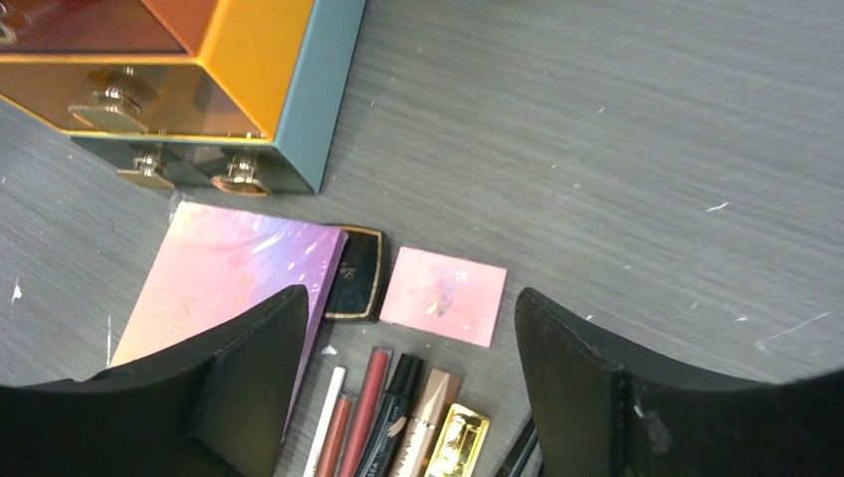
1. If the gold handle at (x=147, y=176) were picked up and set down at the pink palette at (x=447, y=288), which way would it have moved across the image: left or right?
right
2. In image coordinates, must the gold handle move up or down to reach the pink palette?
down
